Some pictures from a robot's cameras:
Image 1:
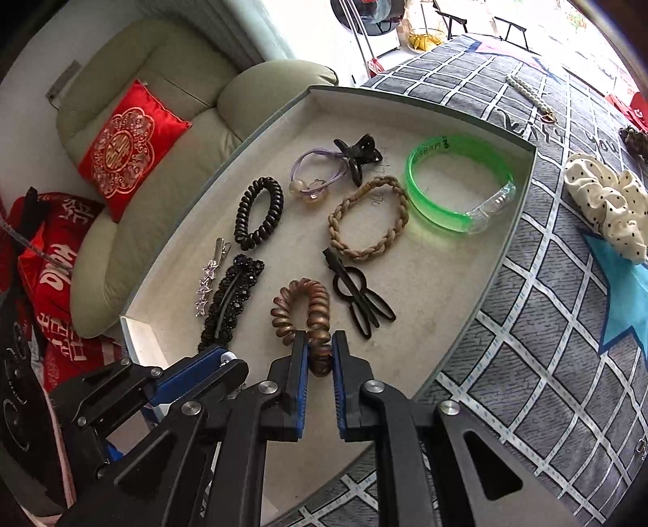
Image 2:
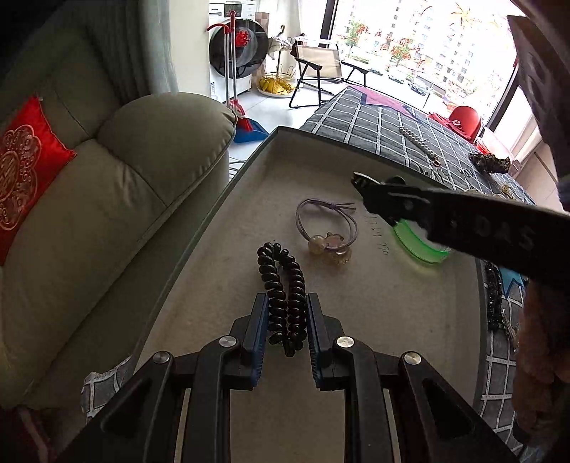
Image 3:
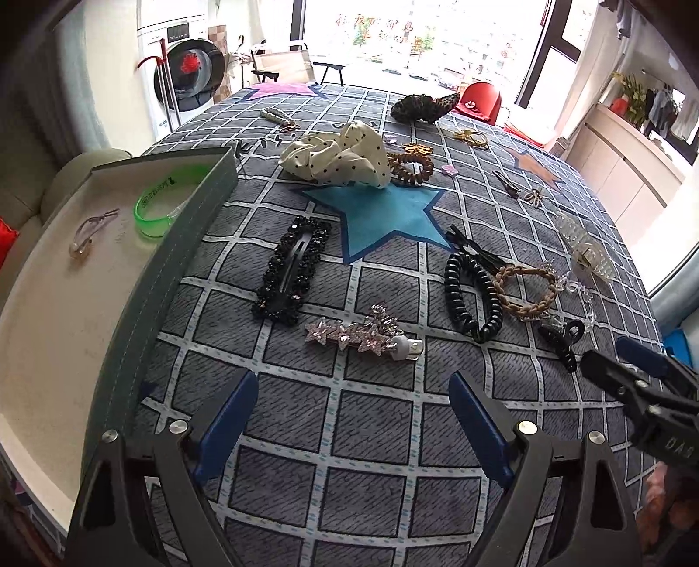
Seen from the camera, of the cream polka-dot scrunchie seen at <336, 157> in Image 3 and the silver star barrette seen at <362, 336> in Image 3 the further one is the cream polka-dot scrunchie.
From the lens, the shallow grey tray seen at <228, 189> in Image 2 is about 14.7 cm away.
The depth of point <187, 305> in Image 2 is 12.0 cm.
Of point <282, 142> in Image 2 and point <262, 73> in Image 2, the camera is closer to point <282, 142> in Image 2.
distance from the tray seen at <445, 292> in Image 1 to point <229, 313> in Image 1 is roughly 13.4 cm
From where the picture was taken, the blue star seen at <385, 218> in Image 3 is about 19.9 cm away.
